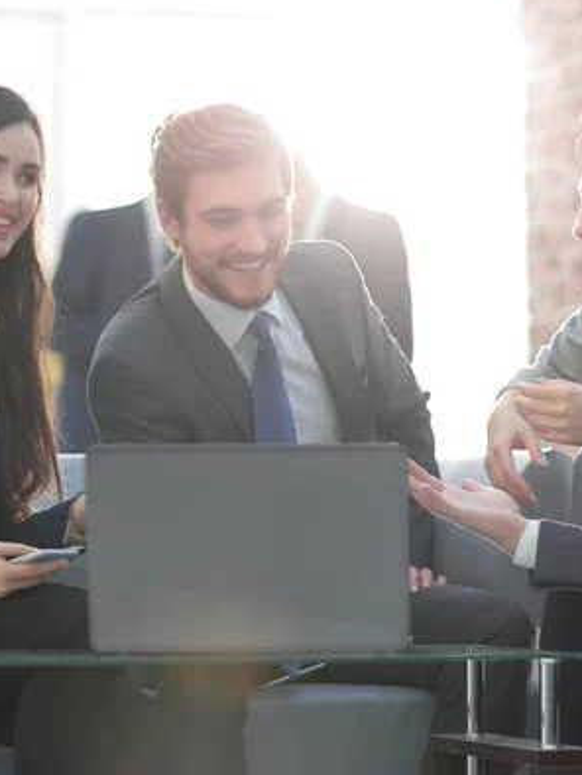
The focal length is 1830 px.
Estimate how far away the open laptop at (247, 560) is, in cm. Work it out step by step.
Opposite edges: (86, 552), (408, 552)
Real size ≈ 35.7 cm
Size in pixels = 408 − 86 = 322 px
Depth = focal length × real size / size in pixels = 1830 × 35.7 / 322 = 202.9 cm
